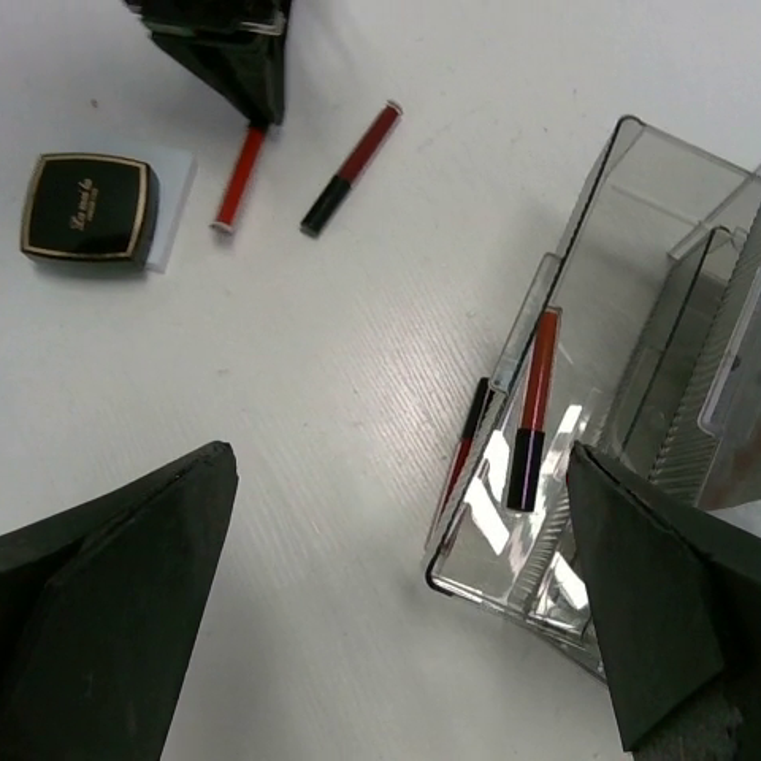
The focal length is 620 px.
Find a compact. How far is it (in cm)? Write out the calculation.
Position in the image: (94, 202)
Edge pixels: (26, 203), (156, 213)
Apparent size = √((156 − 26)² + (213 − 203)²) = 130 px
True size ≈ 7.0 cm
Depth = focal length × true size ÷ apparent size = 620 × 7.0 ÷ 130 = 33.4 cm
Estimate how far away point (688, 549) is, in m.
0.086
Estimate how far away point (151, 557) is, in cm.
10.6
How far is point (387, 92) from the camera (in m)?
0.415
